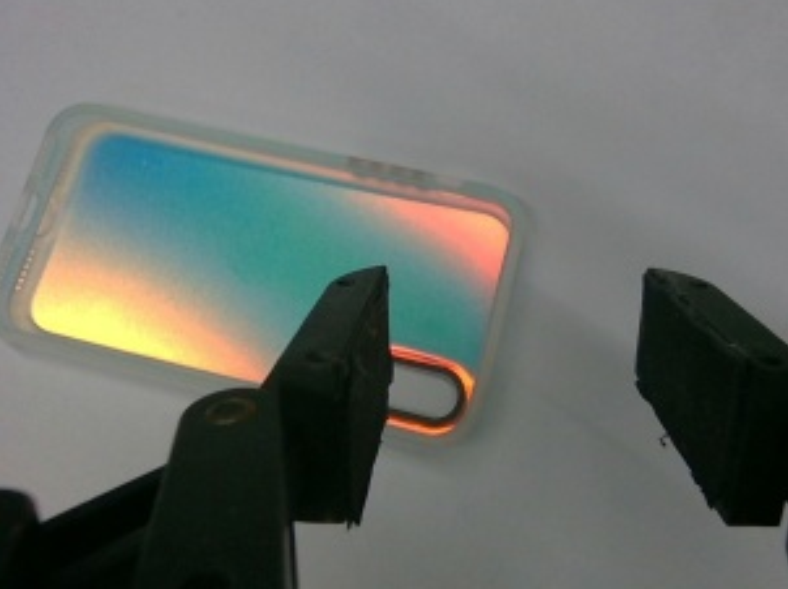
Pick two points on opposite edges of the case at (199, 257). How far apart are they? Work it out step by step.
Real span ≈ 15.3 cm
Opposite edges: (14, 219), (499, 320)
Apparent span = √((499 − 14)² + (320 − 219)²) = 495 px
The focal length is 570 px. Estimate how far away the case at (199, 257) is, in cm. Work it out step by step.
Depth = focal length × real span / apparent span = 570 × 15.3 / 495 = 17.6 cm
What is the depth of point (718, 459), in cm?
7.4
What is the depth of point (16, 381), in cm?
16.4
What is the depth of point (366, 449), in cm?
8.3
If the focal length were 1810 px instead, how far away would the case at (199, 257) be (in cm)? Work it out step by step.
Depth = focal length × real span / apparent span = 1810 × 15.3 / 495 = 55.9 cm
